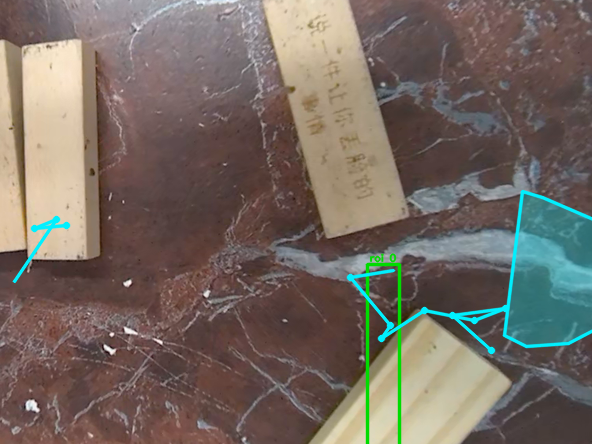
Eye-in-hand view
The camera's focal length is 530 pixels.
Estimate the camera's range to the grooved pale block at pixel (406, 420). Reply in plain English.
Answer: Looks like 18.2 centimeters.
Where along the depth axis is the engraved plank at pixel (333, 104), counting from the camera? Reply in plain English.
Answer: I'd say 17.8 centimeters.
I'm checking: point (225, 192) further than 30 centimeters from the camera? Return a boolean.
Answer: False
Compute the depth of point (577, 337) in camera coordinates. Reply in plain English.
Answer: Estimated at 19.4 centimeters.
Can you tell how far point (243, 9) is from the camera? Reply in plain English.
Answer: Point (243, 9) sits about 19.1 centimeters away.
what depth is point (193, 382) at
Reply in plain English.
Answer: 19.6 centimeters or so.
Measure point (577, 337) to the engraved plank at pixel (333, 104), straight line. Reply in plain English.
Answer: Straight line: 9.9 centimeters.
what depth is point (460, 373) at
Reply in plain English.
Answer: Its depth is about 18.1 centimeters.
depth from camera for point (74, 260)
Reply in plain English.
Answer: Depth: 19.4 centimeters.
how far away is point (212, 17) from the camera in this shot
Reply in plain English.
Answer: That's 19.1 centimeters.
